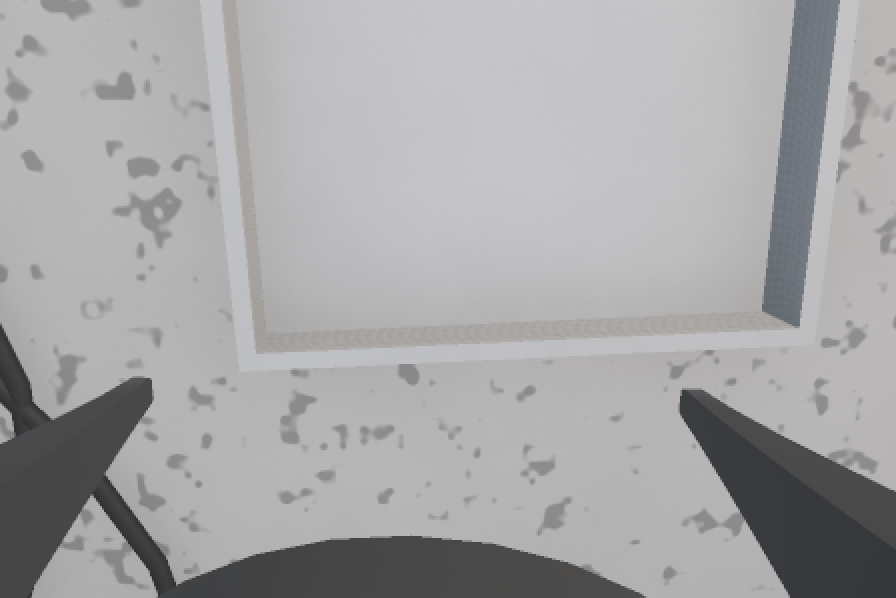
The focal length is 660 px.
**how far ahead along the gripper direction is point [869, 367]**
~58 mm.

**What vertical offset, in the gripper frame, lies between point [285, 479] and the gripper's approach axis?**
50 mm down.

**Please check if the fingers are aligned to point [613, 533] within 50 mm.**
No.

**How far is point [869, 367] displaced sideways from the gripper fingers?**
131 mm right.

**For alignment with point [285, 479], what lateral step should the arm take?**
38 mm left.

